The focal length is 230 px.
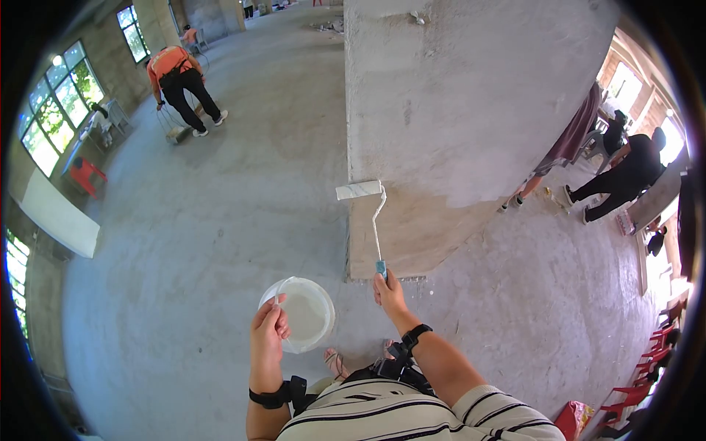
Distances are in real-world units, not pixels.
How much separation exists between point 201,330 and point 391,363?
60.08 inches

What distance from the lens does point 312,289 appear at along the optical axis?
20.63 inches

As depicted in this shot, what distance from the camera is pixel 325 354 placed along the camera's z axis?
1210 mm

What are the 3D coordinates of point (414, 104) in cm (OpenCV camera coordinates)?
(10.2, -19.7, 32.4)

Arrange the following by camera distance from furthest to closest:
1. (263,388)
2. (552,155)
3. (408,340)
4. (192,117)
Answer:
(192,117) → (552,155) → (408,340) → (263,388)

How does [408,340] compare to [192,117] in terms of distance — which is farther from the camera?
[192,117]

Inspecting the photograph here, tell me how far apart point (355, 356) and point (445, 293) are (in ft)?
2.365

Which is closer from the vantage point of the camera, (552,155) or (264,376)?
(264,376)

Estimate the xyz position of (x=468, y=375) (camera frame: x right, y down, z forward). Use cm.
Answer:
(21.1, 27.1, 30.0)

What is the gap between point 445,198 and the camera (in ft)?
1.920

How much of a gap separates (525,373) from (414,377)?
153.4cm

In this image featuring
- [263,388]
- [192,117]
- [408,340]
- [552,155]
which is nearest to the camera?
[263,388]

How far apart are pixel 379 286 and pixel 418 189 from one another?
0.256m

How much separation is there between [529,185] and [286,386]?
2.229m

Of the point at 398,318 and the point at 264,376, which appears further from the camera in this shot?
the point at 398,318

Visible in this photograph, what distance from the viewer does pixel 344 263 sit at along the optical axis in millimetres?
1470

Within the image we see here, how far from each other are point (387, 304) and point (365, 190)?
25.8cm

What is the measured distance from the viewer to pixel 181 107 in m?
1.746

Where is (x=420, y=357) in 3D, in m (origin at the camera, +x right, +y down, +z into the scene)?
(0.139, 0.266, 0.385)

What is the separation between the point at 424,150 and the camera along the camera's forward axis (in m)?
0.422

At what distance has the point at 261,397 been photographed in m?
0.281

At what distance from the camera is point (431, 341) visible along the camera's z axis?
0.381 meters

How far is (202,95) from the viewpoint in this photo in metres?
1.783
